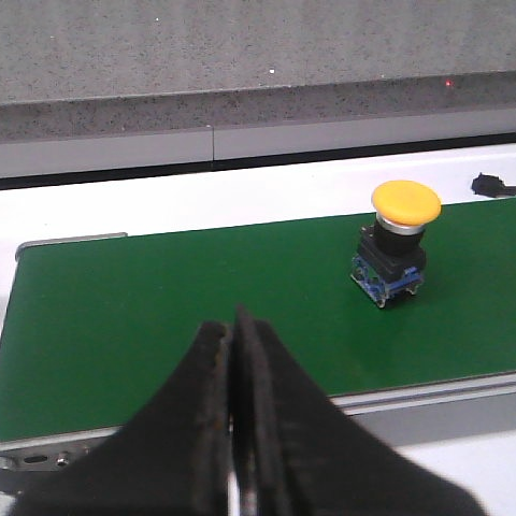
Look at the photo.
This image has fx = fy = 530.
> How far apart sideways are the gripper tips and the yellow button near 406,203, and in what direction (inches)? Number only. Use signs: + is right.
+4.1
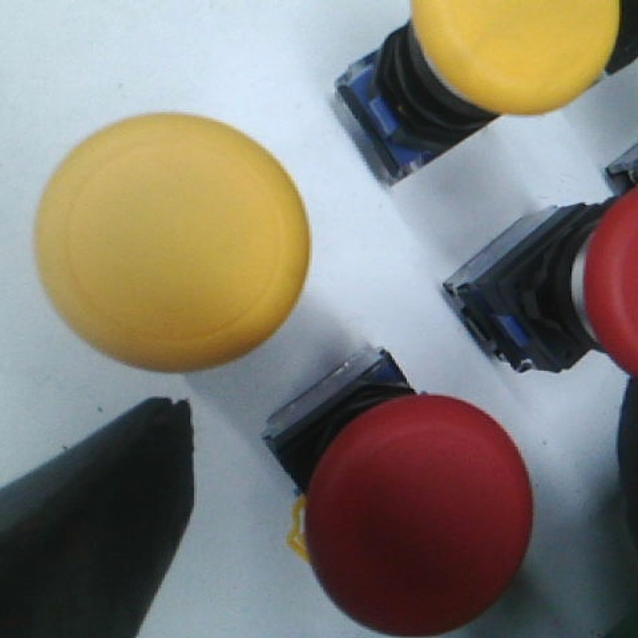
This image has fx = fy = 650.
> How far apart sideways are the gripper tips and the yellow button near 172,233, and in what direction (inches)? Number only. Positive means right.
-1.3
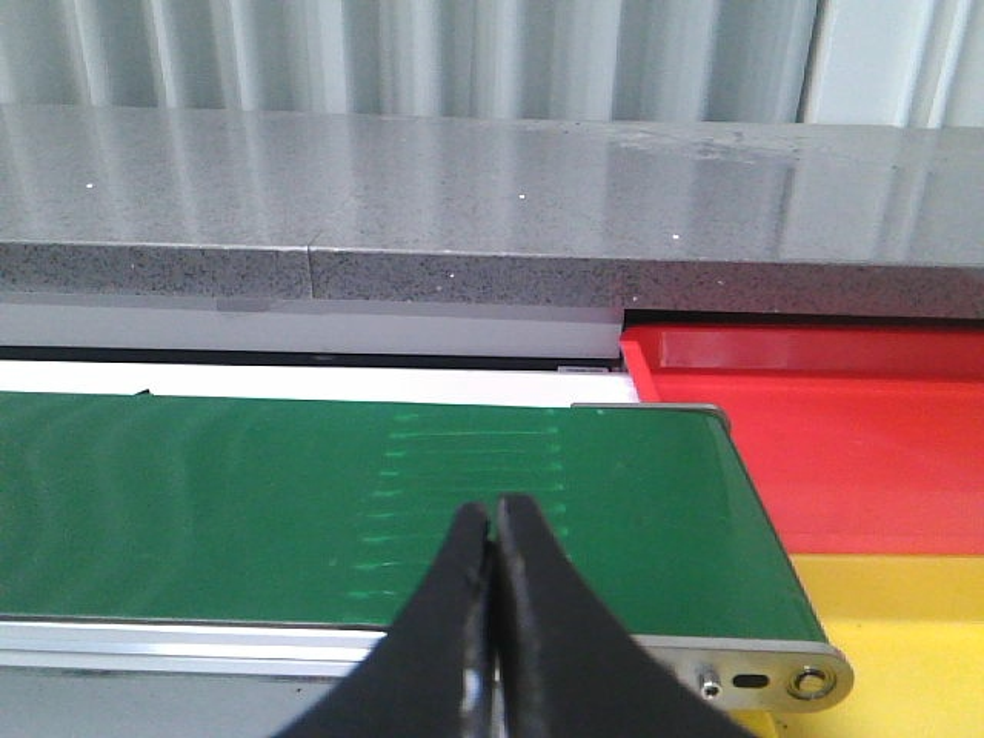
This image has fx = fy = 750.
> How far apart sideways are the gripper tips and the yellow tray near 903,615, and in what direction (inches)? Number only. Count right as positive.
+7.2
